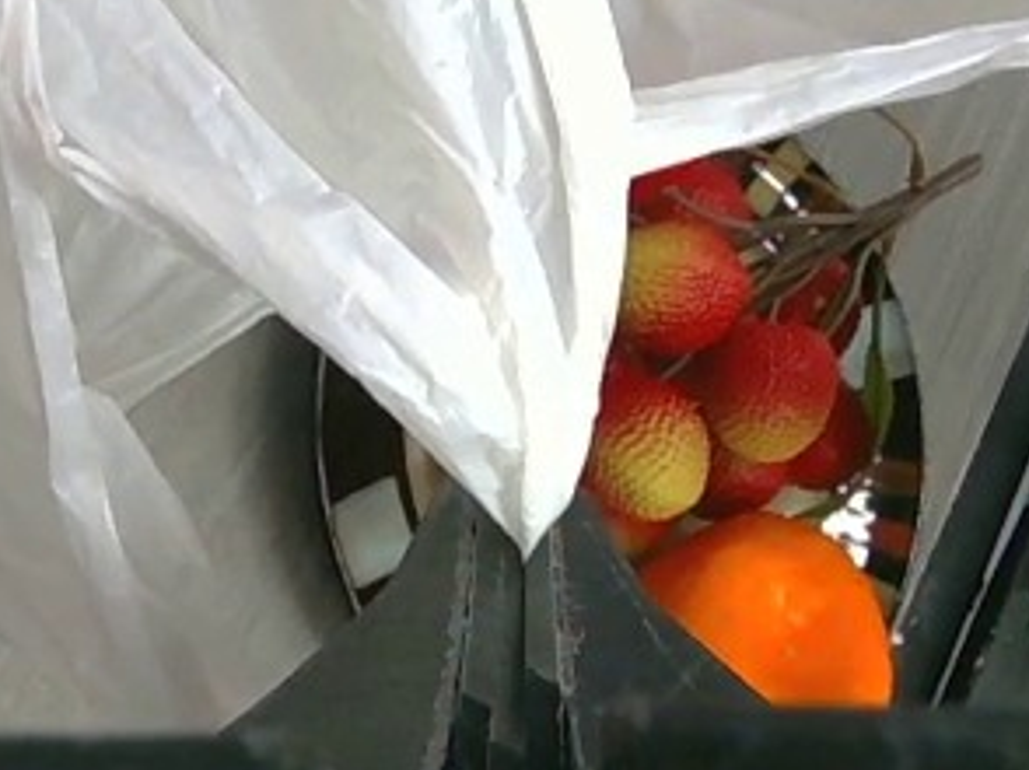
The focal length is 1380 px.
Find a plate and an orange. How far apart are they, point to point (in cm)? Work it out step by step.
Plate: pixel (379, 481), depth ~ 36.3 cm
Orange: pixel (768, 589), depth ~ 37.0 cm
Gap across the image ~ 10.8 cm
Depth gap = 37.0 - 36.3 = 0.7 cm
Distance = sqrt(gap across the image**2 + depth gap**2) = sqrt(10.8**2 + 0.7**2) = 10.8 cm
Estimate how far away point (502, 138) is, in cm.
12.8
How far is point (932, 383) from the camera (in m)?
0.510
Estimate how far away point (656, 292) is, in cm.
35.4
